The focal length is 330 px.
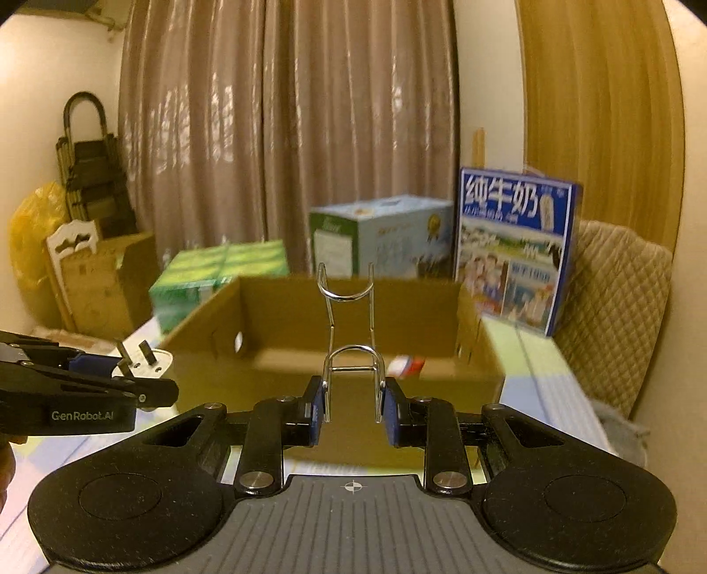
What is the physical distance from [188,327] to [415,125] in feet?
4.355

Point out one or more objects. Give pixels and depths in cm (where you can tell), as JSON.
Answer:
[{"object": "bent wire rack", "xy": [348, 322]}, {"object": "plug", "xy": [146, 358], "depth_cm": 19.6}]

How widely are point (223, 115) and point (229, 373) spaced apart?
5.110ft

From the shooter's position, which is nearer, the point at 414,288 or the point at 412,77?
the point at 414,288

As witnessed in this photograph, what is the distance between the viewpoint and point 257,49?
1.178 m

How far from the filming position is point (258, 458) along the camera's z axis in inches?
2.52

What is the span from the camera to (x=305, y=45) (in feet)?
3.802

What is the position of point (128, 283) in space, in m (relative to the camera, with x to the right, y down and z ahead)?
(-0.838, -0.084, 1.028)

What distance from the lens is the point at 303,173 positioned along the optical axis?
4.617ft

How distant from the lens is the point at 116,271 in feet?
3.198

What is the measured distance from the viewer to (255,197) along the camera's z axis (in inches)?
59.33

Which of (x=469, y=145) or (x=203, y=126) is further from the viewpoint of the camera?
(x=203, y=126)

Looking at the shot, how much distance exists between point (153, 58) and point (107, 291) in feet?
4.529

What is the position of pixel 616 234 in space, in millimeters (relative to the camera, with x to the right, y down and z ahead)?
(576, -156, 540)

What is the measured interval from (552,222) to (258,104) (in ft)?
4.577

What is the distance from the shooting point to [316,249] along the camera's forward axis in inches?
22.60

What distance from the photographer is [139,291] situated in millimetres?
1104

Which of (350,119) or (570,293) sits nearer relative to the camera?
(570,293)
